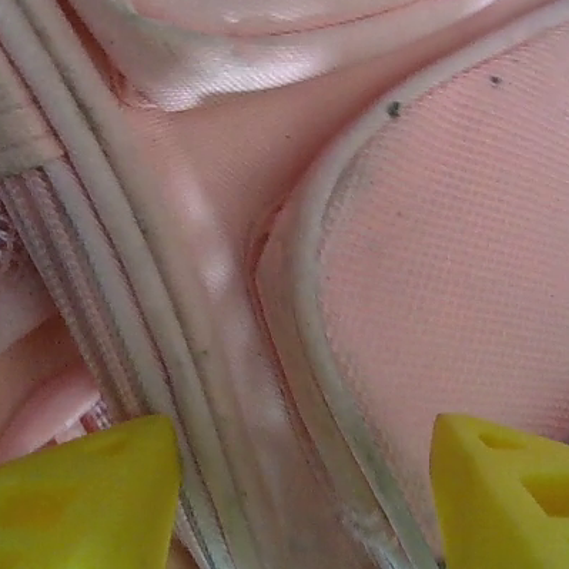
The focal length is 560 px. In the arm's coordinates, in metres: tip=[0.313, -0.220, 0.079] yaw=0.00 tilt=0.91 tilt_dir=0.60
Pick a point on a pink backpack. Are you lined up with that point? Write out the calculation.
Pink backpack: at (347, 167)
Spot straight below the gripper: (272, 429)
Gap right in the image ~ 0.013 m
Gap up in the image ~ 0.046 m
Image right, in the arm's axes = (cos(yaw), sin(yaw)) = (cos(0.00), sin(0.00)) = (1.000, 0.000)
Image up, in the arm's axes = (-sin(yaw), cos(yaw)) = (0.000, 1.000)
Move = gap right * image right + gap up * image up = 0.013 * (1.000, 0.000) + 0.046 * (0.000, 1.000) = (0.013, 0.046) m
Goal = tip + move = (0.313, -0.220) + (0.013, 0.046) = (0.326, -0.174) m
Length of the move = sqrt(0.013**2 + 0.046**2) = 0.048 m
Lined up (within 0.02 m)? 0.048 >= 0.02, so no
